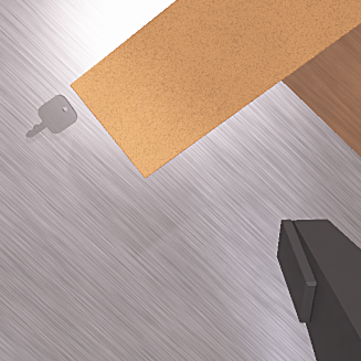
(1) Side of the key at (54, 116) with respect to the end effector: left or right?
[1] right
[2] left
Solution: [2] left
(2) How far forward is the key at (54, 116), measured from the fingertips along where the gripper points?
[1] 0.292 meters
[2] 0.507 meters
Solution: [1] 0.292 meters
